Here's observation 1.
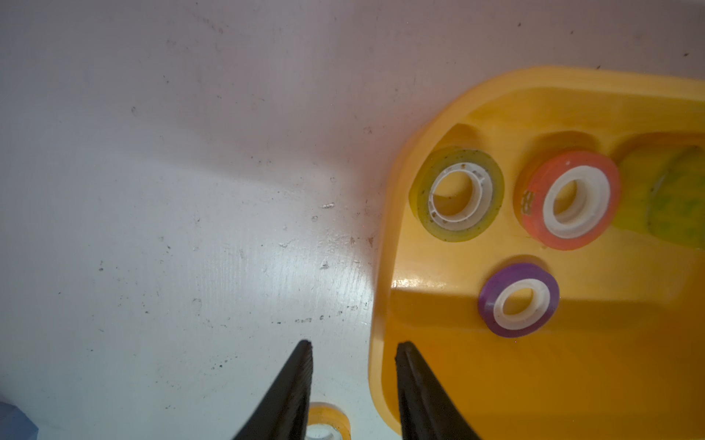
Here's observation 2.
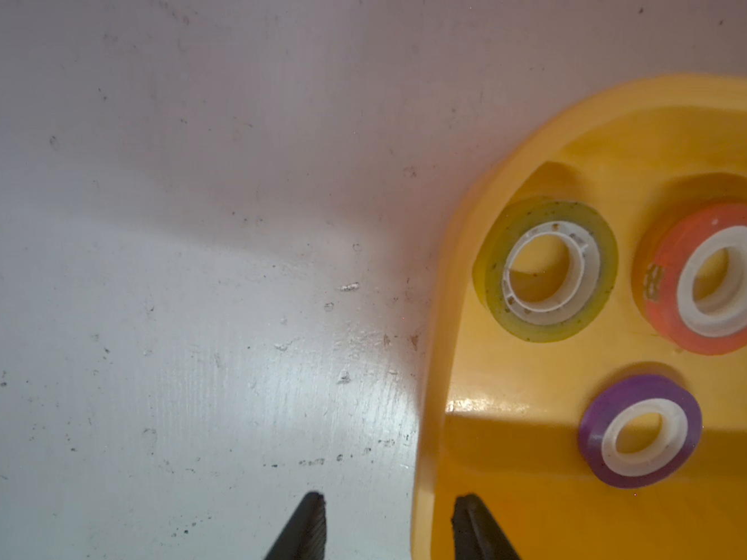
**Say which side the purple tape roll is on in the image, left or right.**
right

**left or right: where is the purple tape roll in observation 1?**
right

